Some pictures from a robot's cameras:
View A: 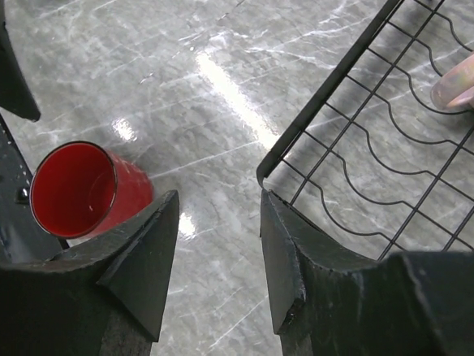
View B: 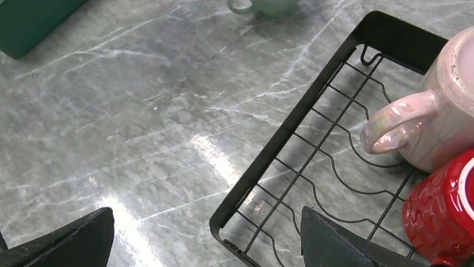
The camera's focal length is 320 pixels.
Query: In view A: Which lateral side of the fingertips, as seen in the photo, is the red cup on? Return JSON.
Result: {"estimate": "left"}
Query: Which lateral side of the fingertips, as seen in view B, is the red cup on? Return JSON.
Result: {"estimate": "right"}
